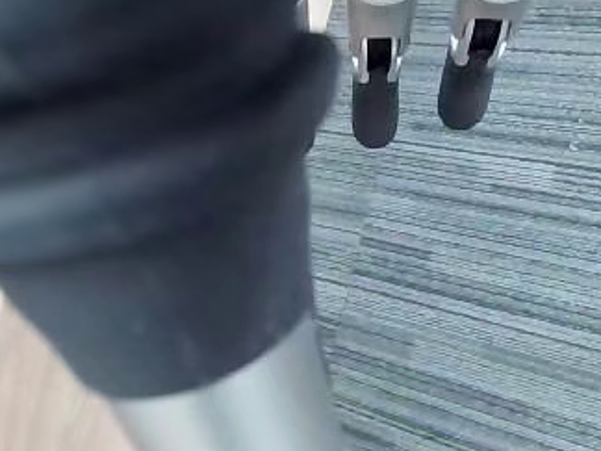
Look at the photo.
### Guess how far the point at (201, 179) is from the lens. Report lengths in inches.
2 in

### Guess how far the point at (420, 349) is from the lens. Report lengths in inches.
24 in

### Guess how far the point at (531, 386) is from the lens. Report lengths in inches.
22 in

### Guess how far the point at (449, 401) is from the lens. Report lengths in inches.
23 in

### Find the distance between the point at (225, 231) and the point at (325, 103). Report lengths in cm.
2 cm

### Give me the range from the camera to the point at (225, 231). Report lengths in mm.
61 mm

